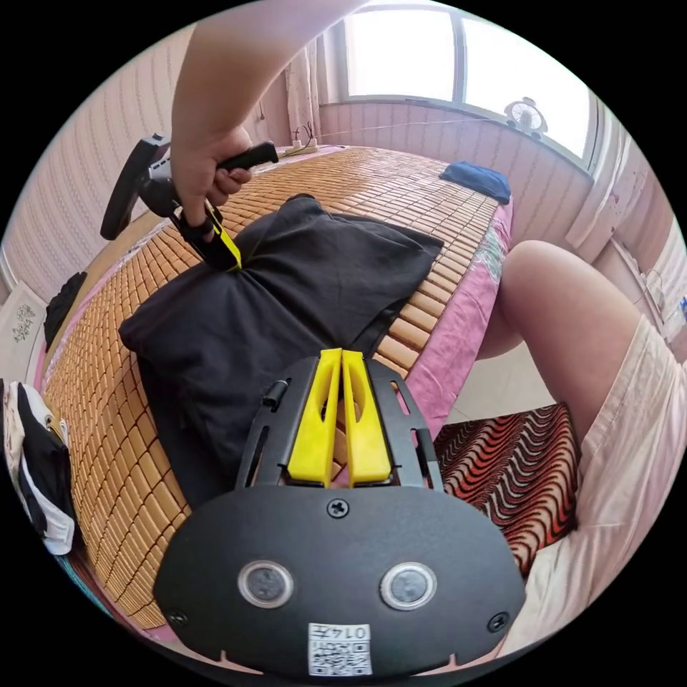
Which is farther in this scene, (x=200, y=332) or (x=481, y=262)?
(x=481, y=262)

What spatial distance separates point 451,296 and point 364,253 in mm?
112

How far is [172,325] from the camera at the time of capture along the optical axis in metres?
0.151

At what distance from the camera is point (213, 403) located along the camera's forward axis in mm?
131

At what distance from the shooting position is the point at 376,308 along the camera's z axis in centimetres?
18.8

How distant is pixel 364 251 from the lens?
0.721 feet

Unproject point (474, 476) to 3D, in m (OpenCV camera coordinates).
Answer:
(0.173, 0.173, 0.210)

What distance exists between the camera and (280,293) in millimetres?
194

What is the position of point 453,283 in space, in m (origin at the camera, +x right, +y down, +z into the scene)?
(0.130, -0.082, 0.220)

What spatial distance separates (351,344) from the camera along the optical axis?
6.75 inches

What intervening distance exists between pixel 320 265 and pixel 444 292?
0.144 metres

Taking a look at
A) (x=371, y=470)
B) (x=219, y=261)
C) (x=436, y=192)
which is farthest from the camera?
(x=436, y=192)

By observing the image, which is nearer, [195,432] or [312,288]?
[195,432]

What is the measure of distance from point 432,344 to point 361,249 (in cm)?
13.6

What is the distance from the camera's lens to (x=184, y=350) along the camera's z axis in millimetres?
142

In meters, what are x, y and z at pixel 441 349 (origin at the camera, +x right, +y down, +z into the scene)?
(0.092, 0.000, 0.184)

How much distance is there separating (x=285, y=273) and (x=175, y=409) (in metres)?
0.179

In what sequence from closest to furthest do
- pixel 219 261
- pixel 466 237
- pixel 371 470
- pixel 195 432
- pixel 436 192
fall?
pixel 371 470 → pixel 195 432 → pixel 219 261 → pixel 466 237 → pixel 436 192

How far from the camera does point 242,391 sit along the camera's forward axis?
14.0 centimetres

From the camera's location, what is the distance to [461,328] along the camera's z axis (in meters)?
0.201

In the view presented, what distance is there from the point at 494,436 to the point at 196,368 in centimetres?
38.0

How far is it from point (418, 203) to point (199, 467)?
1.739ft

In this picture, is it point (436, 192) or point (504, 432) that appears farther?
point (436, 192)
